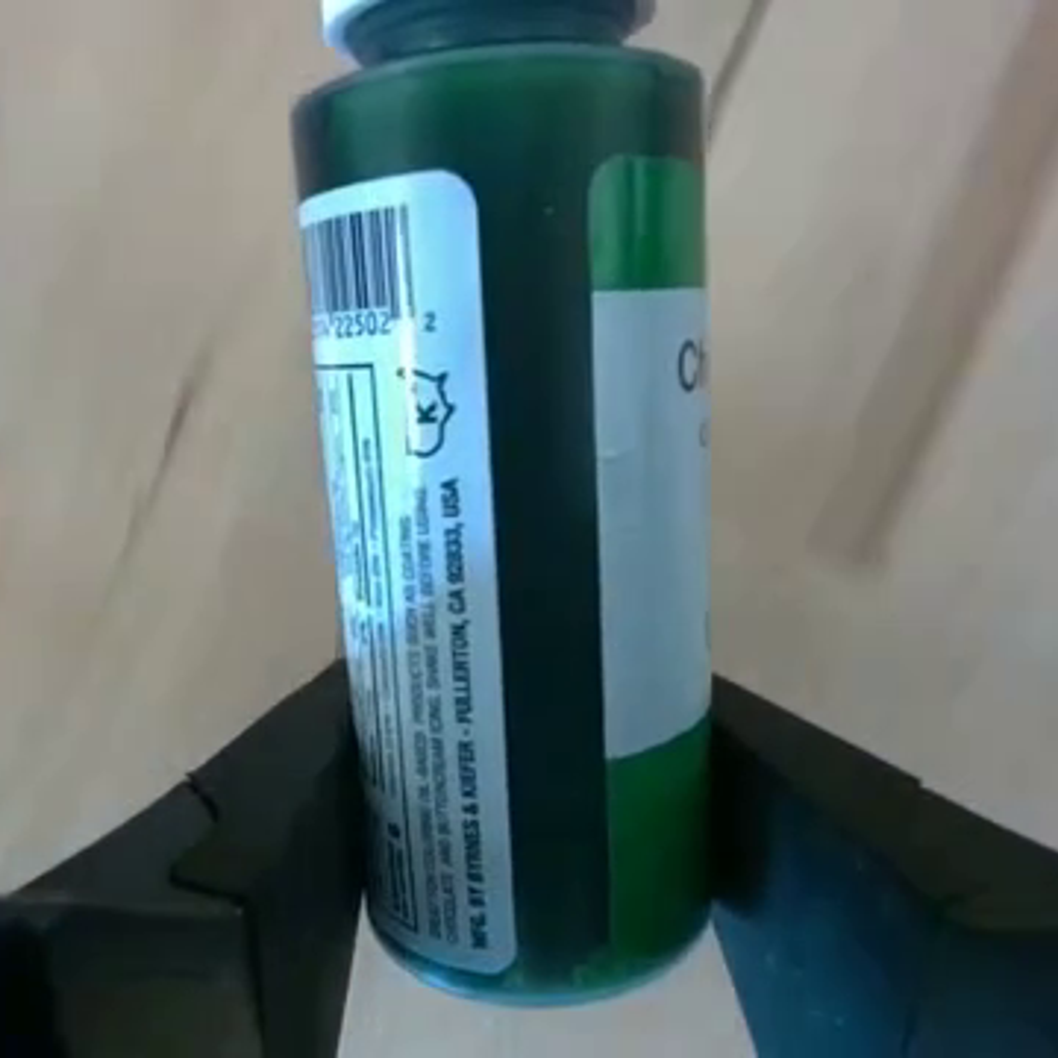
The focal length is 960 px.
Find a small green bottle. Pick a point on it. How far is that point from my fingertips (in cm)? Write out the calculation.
Where the fingertips would meet: at (526, 704), depth: about 11.0 cm
Small green bottle: at (506, 504), depth: about 7.0 cm
Forward = object depth - fingertip depth = 7.0 - 11.0 = -4.0 cm
Right of the fingertips: about -0.5 cm
Down from the fingertips: about -2.2 cm
Total distance = sqrt(forward^2 + right^2 + down^2) = sqrt((-4.0)^2 + (-0.5)^2 + (-2.2)^2) = 4.6 cm
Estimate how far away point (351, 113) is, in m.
0.069
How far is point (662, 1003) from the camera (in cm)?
13.7
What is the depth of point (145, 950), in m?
0.044
